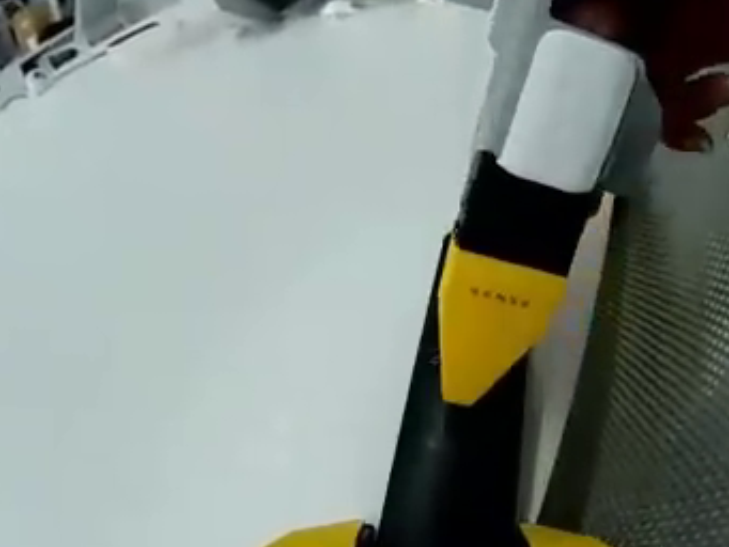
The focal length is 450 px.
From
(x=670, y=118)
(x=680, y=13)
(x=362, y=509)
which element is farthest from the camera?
(x=362, y=509)

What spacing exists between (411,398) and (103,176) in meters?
0.32

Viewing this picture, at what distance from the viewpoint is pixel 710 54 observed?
3.19 inches

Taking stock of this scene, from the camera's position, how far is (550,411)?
5.32 inches

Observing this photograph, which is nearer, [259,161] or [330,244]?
[330,244]

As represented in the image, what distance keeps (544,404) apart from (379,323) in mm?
69

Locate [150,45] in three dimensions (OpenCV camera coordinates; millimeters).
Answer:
(-385, -388, 645)

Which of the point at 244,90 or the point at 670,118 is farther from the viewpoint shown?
the point at 244,90

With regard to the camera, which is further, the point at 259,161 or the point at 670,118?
the point at 259,161

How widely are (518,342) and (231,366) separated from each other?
4.56 inches

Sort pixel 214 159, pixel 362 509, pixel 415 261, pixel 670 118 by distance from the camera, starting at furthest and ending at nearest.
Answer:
pixel 214 159, pixel 415 261, pixel 362 509, pixel 670 118

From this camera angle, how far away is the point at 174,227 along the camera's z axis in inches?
9.52

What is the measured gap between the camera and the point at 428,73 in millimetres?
342

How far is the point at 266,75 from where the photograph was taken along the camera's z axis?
39.4cm

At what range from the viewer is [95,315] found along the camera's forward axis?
0.20 meters

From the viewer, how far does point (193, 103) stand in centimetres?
37.8

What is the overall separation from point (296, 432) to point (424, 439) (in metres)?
0.05

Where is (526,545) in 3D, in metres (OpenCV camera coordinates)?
(0.034, 0.062, 0.083)

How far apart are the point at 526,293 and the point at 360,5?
1.973 feet

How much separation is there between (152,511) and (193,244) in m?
0.14

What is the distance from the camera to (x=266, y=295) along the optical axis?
7.61 inches

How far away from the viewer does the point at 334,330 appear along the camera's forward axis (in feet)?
0.57

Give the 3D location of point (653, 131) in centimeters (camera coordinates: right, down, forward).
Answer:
(6.2, -3.3, 8.1)
